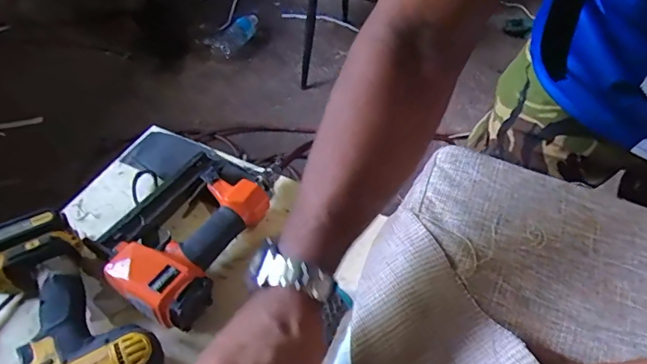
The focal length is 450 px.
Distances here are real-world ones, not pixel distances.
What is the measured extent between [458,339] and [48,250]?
422 millimetres

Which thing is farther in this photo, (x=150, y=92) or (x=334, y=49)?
(x=334, y=49)

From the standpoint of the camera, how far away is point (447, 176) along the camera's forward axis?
49.7 cm

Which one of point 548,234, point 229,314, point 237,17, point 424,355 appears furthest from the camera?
point 237,17

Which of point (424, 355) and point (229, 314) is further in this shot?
point (229, 314)

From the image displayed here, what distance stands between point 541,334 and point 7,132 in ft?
4.80

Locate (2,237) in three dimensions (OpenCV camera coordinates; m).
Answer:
(-0.335, 0.058, 0.469)

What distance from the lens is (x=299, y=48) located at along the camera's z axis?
1531mm

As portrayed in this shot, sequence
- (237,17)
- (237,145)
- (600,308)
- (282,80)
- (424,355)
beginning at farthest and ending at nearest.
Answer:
(237,17) → (282,80) → (237,145) → (600,308) → (424,355)

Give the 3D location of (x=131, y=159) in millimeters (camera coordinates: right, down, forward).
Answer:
(-274, -31, 641)

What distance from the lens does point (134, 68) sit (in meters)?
1.46

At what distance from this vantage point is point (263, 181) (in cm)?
59.6

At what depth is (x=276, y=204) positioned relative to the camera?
0.62 metres

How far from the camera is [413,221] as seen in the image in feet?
1.50

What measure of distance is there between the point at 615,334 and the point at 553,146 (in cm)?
21.1

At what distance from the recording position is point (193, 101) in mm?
1541

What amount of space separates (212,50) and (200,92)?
0.496ft

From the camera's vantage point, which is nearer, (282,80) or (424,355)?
(424,355)

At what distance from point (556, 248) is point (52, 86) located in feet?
4.71

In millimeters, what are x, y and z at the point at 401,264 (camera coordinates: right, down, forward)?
(74, 78, 424)

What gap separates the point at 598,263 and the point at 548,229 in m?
0.05

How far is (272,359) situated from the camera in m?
0.28

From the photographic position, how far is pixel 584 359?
1.211 ft
